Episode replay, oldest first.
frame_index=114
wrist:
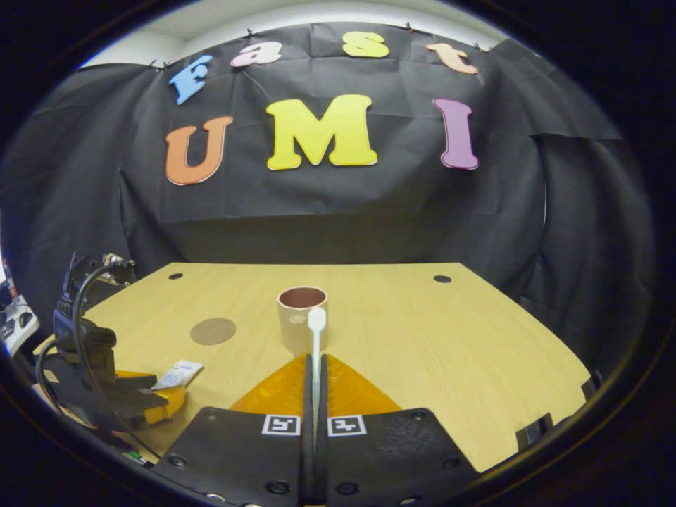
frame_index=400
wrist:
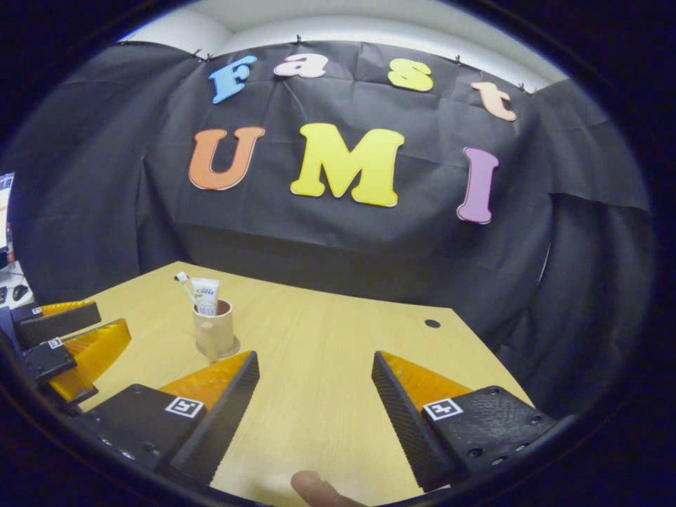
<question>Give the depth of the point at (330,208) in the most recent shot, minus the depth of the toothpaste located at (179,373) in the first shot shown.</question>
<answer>420 millimetres.</answer>
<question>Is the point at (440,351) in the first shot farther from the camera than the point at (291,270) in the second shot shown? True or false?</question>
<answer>False.</answer>
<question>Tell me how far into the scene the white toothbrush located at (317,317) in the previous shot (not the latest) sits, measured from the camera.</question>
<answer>~152 millimetres.</answer>
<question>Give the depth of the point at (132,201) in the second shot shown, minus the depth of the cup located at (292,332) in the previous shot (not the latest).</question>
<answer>333 millimetres.</answer>
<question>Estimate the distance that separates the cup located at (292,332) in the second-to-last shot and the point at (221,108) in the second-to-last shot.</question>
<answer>~885 millimetres.</answer>
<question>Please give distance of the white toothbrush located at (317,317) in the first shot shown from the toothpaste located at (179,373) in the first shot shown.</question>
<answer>~253 millimetres.</answer>
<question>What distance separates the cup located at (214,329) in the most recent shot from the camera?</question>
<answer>~316 millimetres.</answer>
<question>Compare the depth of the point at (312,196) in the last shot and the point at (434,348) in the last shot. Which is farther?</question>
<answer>The point at (312,196) in the last shot.</answer>
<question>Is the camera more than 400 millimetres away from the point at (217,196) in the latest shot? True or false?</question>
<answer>True.</answer>
